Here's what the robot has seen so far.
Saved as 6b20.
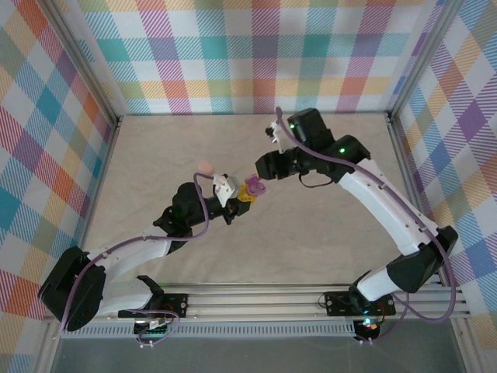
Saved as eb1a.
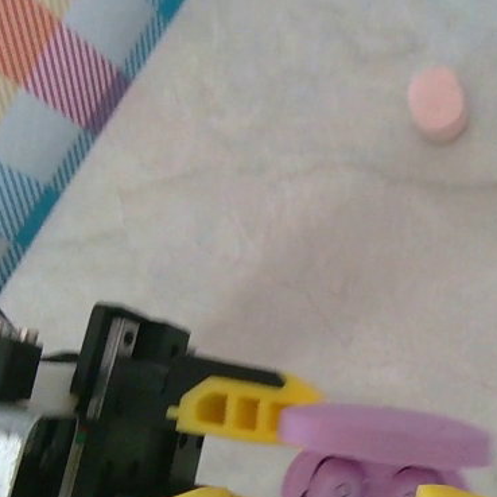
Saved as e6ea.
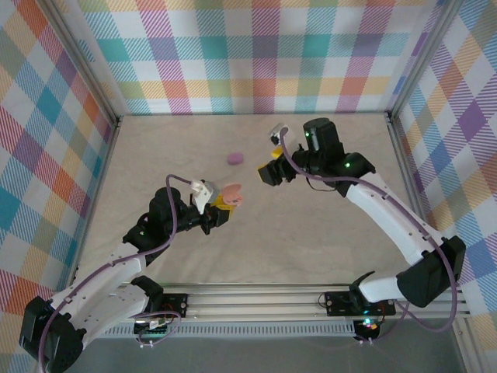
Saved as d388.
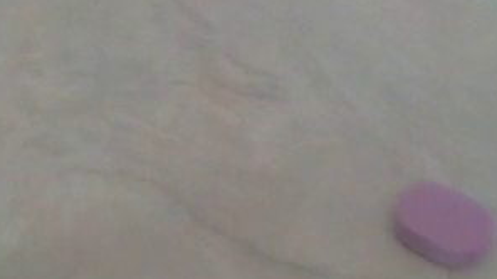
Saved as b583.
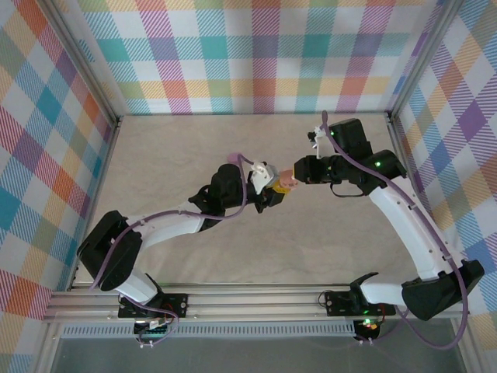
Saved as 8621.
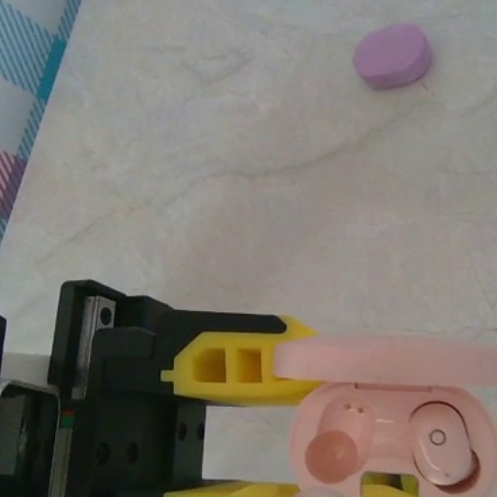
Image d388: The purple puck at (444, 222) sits sixteen inches from the camera.
